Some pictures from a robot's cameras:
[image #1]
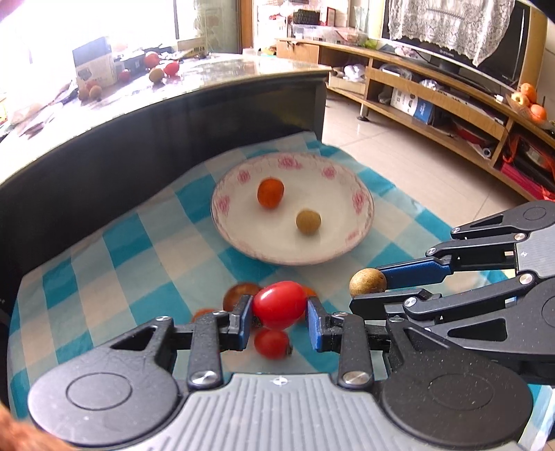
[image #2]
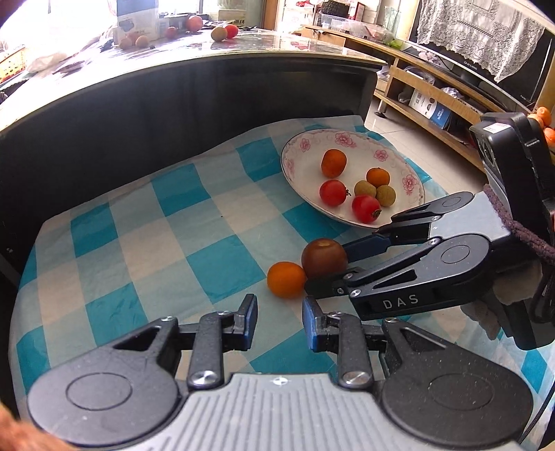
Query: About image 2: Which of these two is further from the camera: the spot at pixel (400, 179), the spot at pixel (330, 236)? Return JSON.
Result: {"answer": "spot at pixel (400, 179)"}
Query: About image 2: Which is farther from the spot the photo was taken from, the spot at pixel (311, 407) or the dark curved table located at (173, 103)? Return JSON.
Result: {"answer": "dark curved table located at (173, 103)"}
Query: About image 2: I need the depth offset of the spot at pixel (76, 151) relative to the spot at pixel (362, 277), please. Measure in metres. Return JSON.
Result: {"answer_m": 0.033}
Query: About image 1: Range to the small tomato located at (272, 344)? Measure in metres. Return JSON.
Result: {"answer_m": 0.193}
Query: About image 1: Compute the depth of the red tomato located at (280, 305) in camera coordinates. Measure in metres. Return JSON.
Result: {"answer_m": 0.137}
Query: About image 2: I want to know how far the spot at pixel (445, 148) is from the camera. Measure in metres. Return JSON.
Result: {"answer_m": 1.106}
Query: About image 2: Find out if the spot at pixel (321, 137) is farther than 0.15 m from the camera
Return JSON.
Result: {"answer": true}
